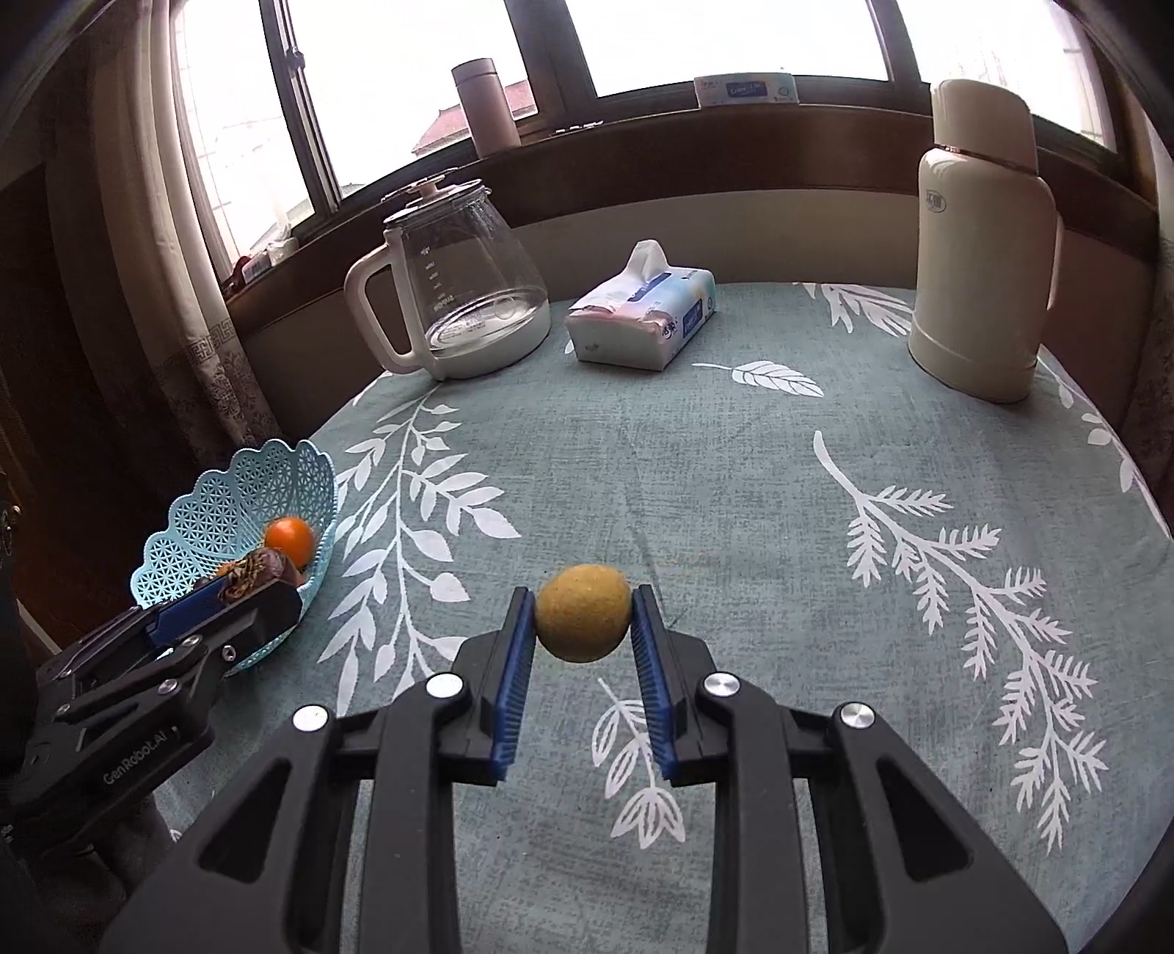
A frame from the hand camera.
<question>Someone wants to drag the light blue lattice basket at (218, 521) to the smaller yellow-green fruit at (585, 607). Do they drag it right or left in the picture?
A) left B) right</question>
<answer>B</answer>
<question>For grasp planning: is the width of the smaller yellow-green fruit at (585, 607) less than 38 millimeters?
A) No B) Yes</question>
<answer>B</answer>
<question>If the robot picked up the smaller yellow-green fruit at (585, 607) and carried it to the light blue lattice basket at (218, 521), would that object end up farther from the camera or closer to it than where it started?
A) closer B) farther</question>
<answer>B</answer>
